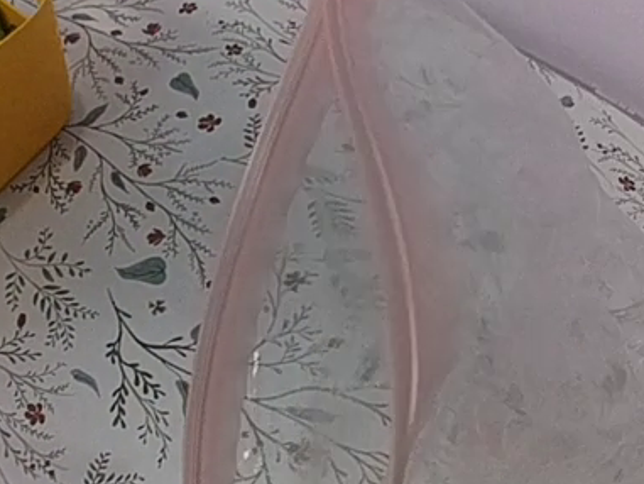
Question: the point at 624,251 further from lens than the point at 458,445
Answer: Yes

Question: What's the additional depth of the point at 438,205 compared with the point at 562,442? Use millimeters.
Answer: 83 millimeters

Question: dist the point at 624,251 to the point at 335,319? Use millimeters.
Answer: 217 millimeters

